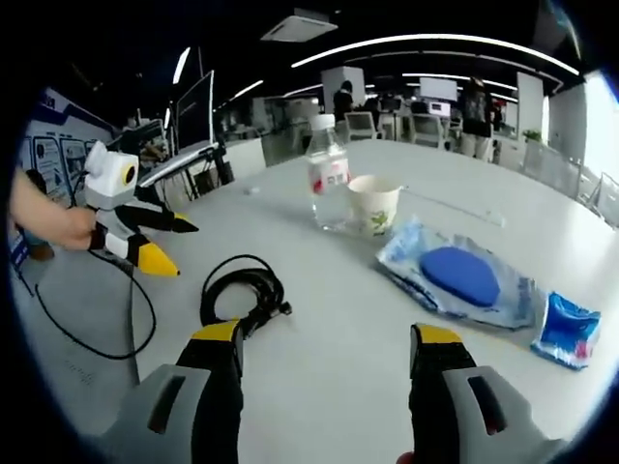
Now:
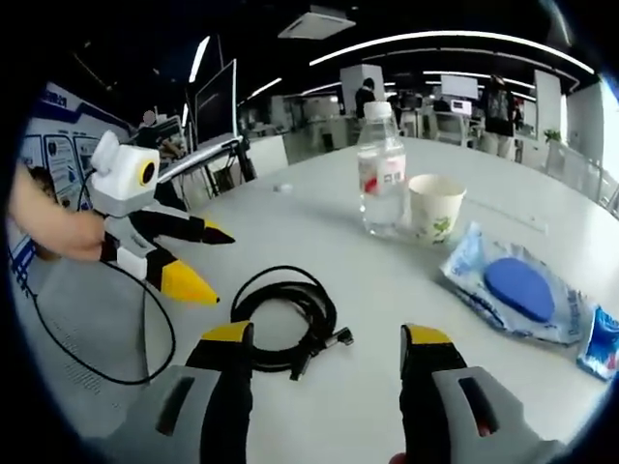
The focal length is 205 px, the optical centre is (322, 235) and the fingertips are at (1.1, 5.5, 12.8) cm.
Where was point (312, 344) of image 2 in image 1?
[259, 314]
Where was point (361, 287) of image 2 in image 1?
[306, 272]
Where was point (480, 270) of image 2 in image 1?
[416, 257]
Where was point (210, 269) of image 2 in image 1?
[183, 256]
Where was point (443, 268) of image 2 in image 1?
[378, 255]
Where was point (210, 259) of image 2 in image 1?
[184, 249]
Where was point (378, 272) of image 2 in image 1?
[322, 260]
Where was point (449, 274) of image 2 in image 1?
[383, 260]
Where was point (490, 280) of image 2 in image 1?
[426, 267]
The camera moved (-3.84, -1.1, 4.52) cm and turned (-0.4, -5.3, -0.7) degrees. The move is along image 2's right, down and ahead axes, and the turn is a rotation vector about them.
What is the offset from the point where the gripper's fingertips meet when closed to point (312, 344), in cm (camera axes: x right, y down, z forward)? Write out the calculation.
Match in image 1: (259, 314)
Lens distortion: too large to triangulate
Estimated depth ≈ 14.8 cm
Right of the camera ≈ -0.8 cm
Down from the camera ≈ 8.7 cm
From the fingertips = (right, down, depth) − fingertips = (-0.8, 8.7, 14.8) − (1.1, 5.5, 12.8) = (-1.9, 3.2, 2.0) cm
Between the fingers? no
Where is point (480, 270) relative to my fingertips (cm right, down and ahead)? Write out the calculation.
Match in image 1: (416, 257)
Lens distortion: too large to triangulate
Estimated depth ≈ 17.6 cm
Right of the camera ≈ 17.6 cm
Down from the camera ≈ 3.8 cm
From the fingertips = (right, down, depth) − fingertips = (17.6, 3.8, 17.6) − (1.1, 5.5, 12.8) = (16.5, -1.7, 4.8) cm
Between the fingers? no
